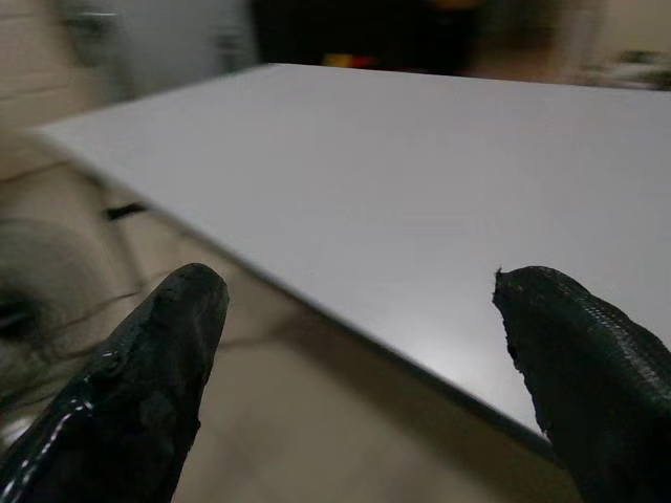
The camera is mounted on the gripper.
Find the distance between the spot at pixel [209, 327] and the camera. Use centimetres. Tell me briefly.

It's roughly 8.9 cm from the lens.

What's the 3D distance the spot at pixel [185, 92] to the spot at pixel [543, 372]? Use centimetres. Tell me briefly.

I'd say 97.2 cm.

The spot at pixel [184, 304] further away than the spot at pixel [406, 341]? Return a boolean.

False

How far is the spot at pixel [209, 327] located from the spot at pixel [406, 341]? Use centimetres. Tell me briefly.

Somewhere around 18.3 cm.

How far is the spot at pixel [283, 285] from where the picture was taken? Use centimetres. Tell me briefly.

Maybe 31.6 cm.

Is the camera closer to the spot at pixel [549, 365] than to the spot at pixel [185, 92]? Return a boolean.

True

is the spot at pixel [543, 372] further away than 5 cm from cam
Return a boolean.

True

